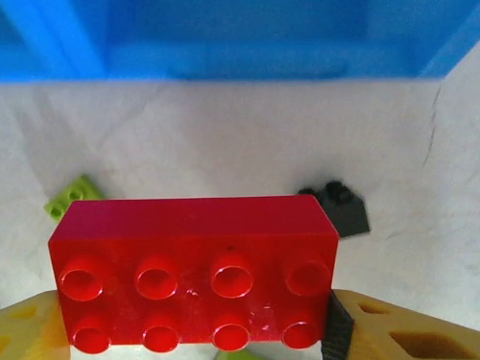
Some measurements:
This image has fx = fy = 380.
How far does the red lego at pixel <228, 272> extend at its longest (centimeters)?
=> about 5.9 cm
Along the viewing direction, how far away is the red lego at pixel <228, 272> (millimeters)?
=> about 82 mm
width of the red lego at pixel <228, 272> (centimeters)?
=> about 3.4 cm
